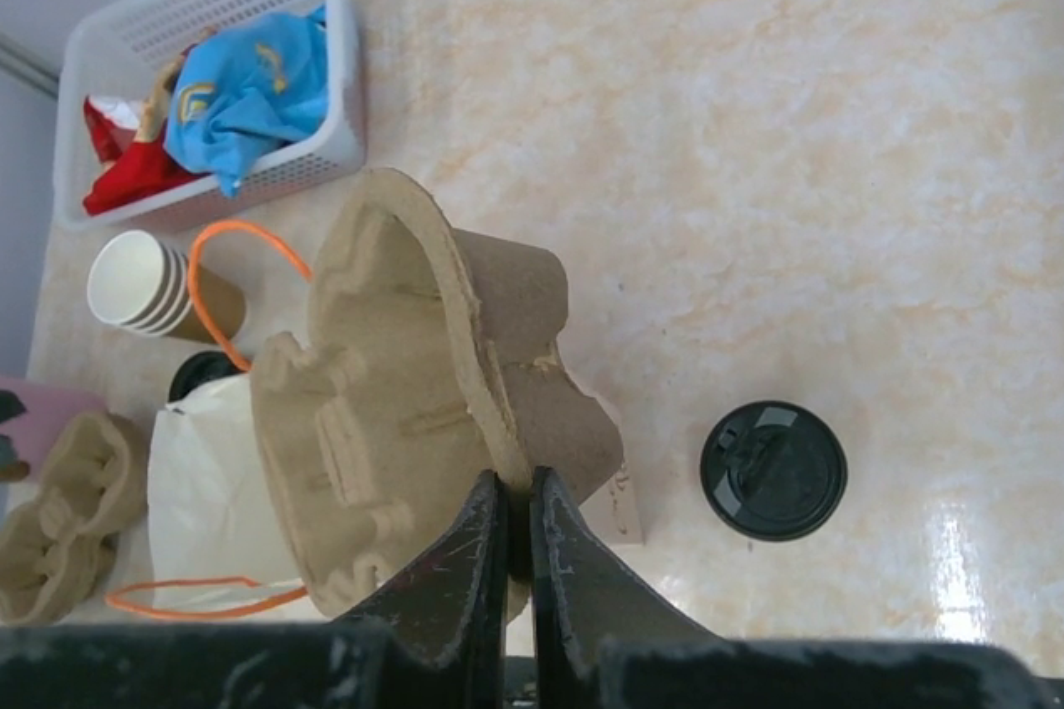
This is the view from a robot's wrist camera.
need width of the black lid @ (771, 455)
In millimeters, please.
86 millimeters.
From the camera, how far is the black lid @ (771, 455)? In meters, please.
0.457 meters.
